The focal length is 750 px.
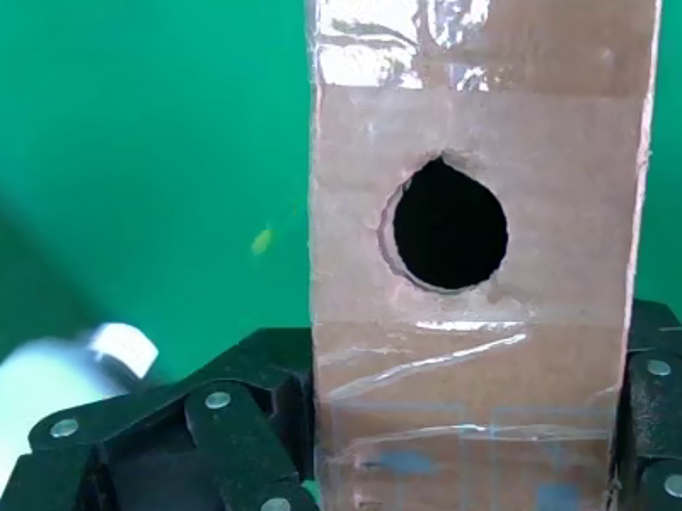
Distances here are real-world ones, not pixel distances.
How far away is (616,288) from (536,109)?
2.9cm

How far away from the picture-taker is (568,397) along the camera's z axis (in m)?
0.111

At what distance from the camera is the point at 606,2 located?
0.098 m

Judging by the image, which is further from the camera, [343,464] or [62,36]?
[62,36]

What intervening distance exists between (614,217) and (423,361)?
0.037 metres

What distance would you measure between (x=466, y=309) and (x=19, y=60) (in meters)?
0.537

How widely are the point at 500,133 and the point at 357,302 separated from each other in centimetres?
3.4

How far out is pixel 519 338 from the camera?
11.1cm

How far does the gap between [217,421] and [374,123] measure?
4.8cm

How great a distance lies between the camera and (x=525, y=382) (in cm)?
11.2

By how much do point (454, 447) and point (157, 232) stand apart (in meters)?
0.454

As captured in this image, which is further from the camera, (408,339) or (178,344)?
(178,344)

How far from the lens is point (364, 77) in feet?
0.354

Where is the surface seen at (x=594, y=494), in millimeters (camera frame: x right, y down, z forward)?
(40, 38, 114)

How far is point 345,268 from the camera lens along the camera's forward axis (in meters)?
0.115

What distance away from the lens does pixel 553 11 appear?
100 millimetres

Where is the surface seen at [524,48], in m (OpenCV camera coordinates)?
(0.026, -0.029, 0.102)

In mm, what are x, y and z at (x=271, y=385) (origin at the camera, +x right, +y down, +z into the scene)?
(-10, 20, 119)

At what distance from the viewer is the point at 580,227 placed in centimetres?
10.5

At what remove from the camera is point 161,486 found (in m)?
0.113

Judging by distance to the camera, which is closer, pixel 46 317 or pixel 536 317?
pixel 536 317
